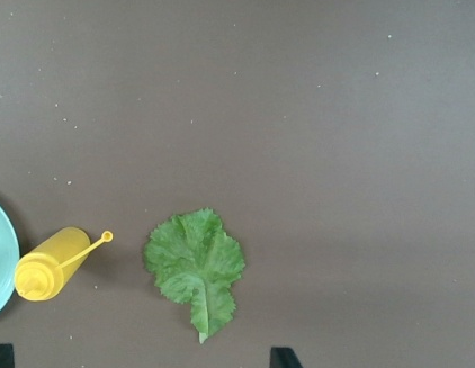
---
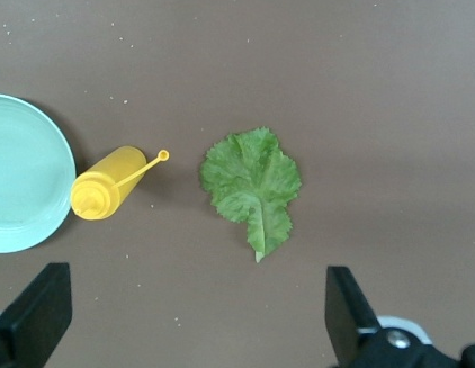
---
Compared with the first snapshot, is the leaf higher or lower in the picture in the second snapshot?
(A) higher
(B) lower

A

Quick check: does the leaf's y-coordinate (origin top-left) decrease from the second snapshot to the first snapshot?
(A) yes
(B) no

B

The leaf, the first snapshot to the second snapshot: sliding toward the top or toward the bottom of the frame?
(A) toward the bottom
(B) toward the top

B

